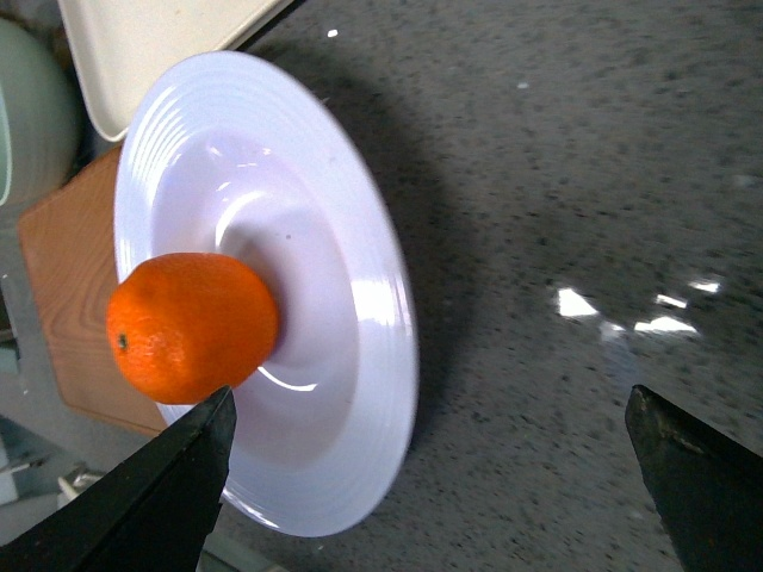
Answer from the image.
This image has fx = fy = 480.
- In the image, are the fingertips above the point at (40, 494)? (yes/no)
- yes
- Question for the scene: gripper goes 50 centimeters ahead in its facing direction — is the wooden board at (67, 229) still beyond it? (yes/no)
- no
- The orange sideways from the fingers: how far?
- 8.6 centimeters left
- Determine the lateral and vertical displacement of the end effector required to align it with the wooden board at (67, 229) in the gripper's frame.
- 26.8 centimeters left, then 8.0 centimeters down
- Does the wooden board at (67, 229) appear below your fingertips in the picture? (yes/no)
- no
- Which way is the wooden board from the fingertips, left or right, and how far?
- 26.8 centimeters left
